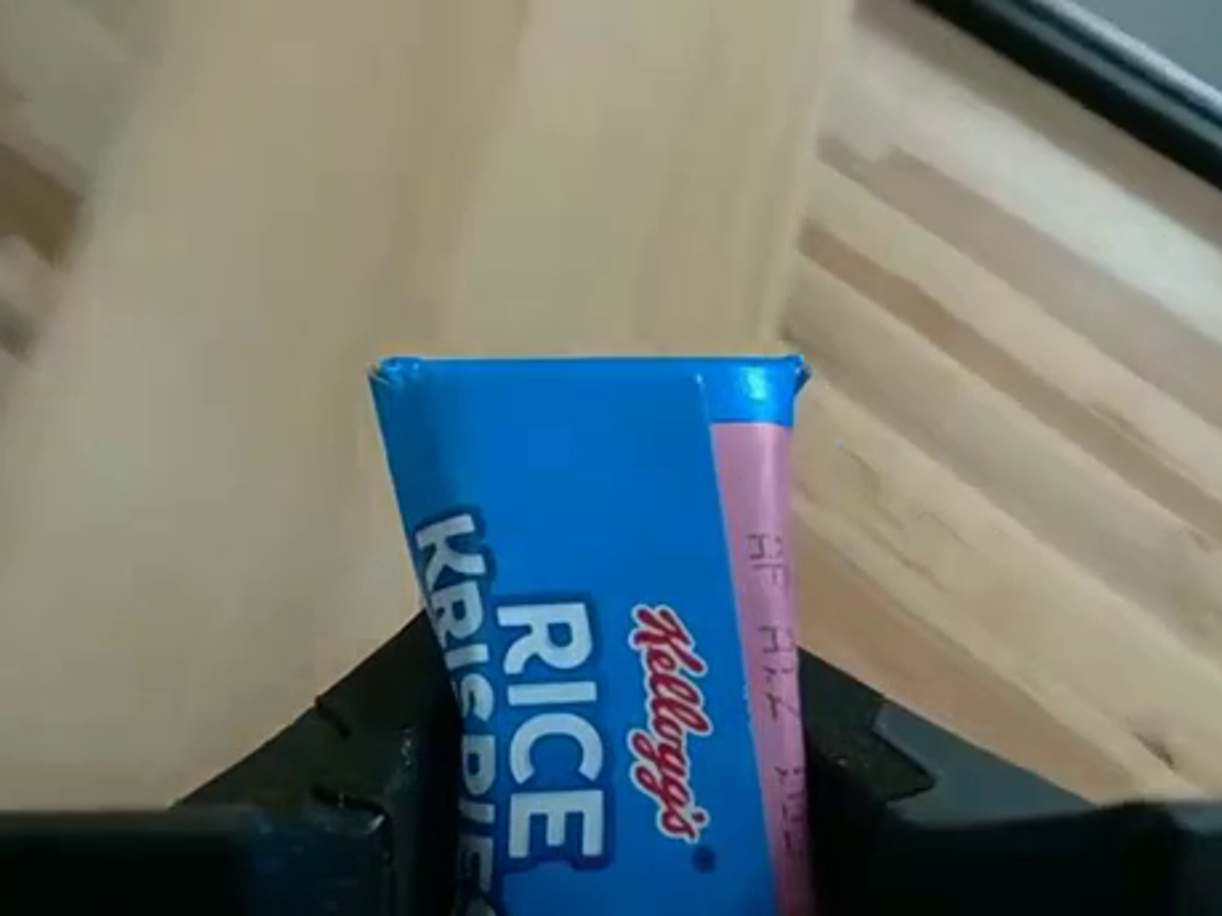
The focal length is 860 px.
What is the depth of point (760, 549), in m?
0.07
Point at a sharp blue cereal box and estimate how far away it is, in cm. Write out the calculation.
Position in the image: (595, 640)
Endpoints: (445, 662), (799, 652)
Size in pixels = √((799 − 445)² + (662 − 652)²) = 354 px
Physical size ≈ 2.9 cm
Distance from the camera = focal length × physical size ÷ size in pixels = 860 × 2.9 ÷ 354 = 7.0 cm
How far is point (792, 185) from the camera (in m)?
0.24
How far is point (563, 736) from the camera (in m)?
0.07
